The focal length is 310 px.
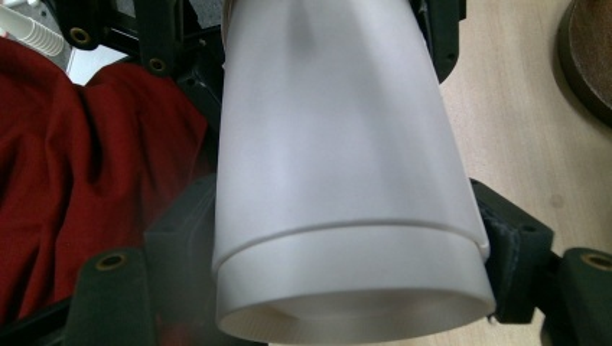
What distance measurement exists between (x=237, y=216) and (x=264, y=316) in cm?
3.5

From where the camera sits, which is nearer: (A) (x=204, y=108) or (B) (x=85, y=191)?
(A) (x=204, y=108)

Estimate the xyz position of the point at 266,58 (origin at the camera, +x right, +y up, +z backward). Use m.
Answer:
(-0.009, 0.026, -0.071)

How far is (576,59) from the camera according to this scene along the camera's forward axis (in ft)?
0.484

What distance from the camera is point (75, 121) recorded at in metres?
0.239

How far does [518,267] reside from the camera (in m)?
0.065

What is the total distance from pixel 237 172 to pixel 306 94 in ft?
0.071

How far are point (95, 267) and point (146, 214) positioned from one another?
0.188 m

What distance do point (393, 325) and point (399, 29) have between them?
79 millimetres

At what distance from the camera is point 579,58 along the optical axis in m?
0.147

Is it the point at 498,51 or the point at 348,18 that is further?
the point at 498,51

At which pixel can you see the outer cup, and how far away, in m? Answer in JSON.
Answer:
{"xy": [332, 130], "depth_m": 0.061}

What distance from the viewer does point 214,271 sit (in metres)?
0.066

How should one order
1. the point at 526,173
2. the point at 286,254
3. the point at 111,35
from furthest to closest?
the point at 526,173 > the point at 111,35 > the point at 286,254

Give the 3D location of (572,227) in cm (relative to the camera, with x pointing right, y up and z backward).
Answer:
(12.5, -2.6, -14.5)

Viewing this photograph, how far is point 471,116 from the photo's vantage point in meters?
0.166

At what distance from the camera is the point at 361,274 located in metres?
0.050

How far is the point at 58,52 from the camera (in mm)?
1164
